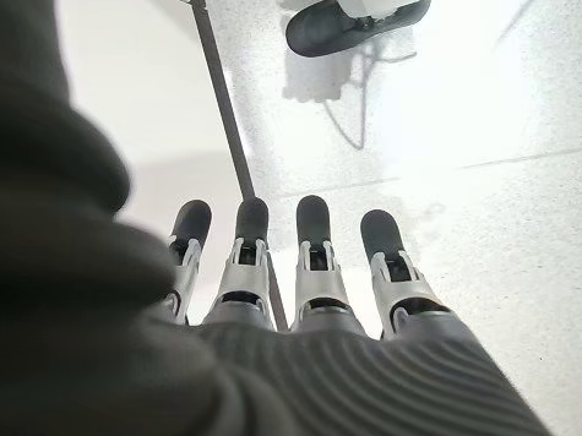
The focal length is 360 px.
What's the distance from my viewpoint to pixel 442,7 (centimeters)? 49.6 cm
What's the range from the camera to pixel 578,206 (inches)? 21.0 in
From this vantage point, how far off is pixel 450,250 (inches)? 23.2 in
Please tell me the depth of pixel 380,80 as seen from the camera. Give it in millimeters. 538 mm
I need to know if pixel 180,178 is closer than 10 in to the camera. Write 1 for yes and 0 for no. 0
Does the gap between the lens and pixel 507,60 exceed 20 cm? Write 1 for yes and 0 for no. 1
